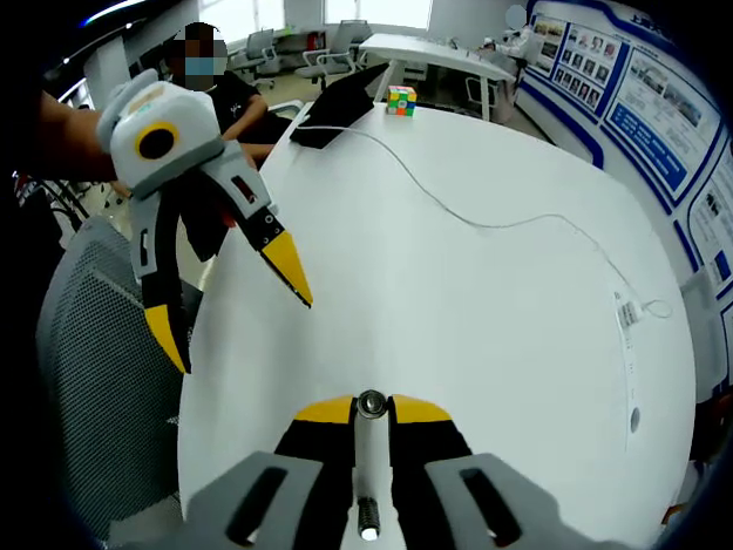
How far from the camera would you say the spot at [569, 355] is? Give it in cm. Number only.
20.3
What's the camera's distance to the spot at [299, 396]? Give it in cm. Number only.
18.7
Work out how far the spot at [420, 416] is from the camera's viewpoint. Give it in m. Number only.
0.079
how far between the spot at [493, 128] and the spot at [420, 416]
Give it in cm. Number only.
62.9
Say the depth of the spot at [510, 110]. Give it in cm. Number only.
170.6
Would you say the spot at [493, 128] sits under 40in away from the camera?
Yes
